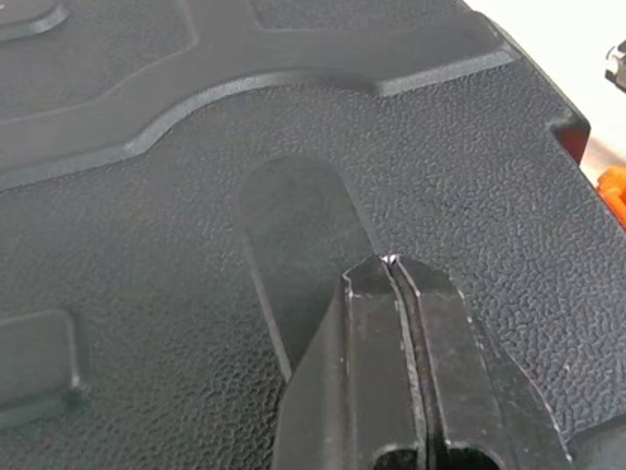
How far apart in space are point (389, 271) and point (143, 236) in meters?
0.049

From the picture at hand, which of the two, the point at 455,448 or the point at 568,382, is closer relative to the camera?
the point at 455,448

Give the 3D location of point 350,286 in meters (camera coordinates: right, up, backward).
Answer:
(0.005, -0.007, -0.082)

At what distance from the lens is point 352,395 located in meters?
0.061

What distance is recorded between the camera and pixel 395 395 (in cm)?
6.1

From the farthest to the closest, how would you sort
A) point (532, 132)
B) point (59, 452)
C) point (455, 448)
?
point (532, 132) → point (59, 452) → point (455, 448)

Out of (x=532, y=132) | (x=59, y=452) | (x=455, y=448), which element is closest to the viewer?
(x=455, y=448)

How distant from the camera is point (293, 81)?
147mm

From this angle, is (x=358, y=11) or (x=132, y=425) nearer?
(x=132, y=425)

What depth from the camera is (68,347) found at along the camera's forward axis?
0.098m

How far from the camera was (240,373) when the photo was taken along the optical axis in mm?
96

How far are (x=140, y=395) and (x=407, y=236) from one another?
0.055 meters

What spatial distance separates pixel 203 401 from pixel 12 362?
31 millimetres

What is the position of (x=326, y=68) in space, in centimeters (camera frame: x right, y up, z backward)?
(0.3, 4.1, -14.7)

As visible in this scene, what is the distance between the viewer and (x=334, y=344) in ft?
0.232

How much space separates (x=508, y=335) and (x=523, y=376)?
0.100ft

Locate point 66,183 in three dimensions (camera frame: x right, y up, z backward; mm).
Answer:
(-49, 10, -121)

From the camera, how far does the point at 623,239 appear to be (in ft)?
0.368

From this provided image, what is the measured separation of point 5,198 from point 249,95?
2.26 inches

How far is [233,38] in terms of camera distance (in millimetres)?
157

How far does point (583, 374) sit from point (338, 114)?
76 millimetres

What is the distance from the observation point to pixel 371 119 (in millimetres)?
135
